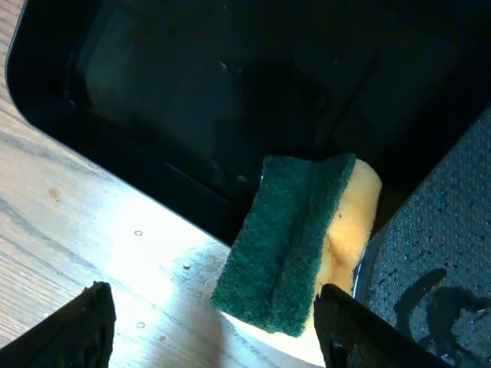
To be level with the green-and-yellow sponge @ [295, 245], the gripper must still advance 46 millimetres.
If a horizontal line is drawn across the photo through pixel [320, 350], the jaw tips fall above it.
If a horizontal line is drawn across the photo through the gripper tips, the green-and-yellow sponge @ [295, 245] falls above it.
